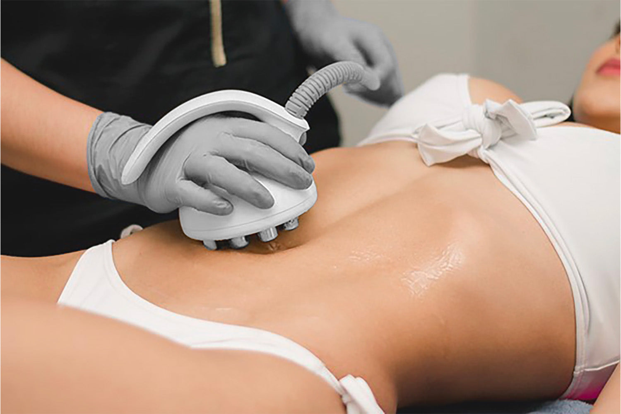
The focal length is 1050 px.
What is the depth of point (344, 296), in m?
0.814
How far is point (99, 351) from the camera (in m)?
0.682
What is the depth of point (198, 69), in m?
1.100
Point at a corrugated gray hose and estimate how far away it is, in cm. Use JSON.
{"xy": [326, 84], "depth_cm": 85.0}
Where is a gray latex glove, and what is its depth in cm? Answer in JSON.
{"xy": [197, 162], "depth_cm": 82.0}
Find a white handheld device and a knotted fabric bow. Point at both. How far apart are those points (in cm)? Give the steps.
White handheld device: pixel (266, 114), depth ≈ 83.7 cm
Knotted fabric bow: pixel (485, 128), depth ≈ 93.0 cm
Gap across the image ≈ 19.0 cm
Depth gap = 93.0 − 83.7 = 9.3 cm
Total distance = √(gap across the image² + depth gap²) = √(19.0² + 9.3²) = 21.2 cm
